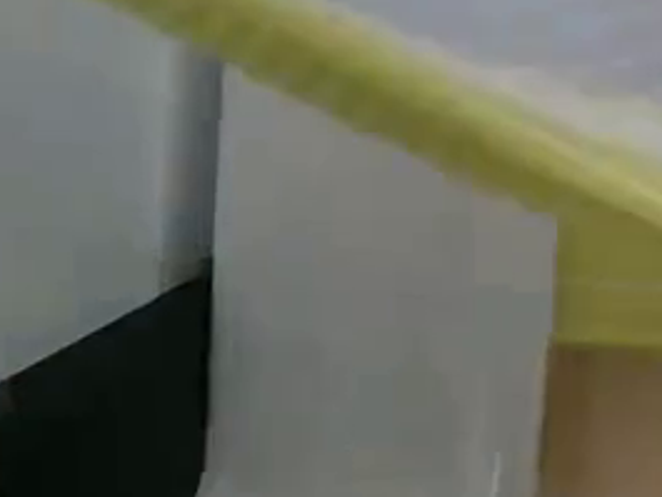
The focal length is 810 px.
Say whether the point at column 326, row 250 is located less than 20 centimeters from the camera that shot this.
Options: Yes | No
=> Yes
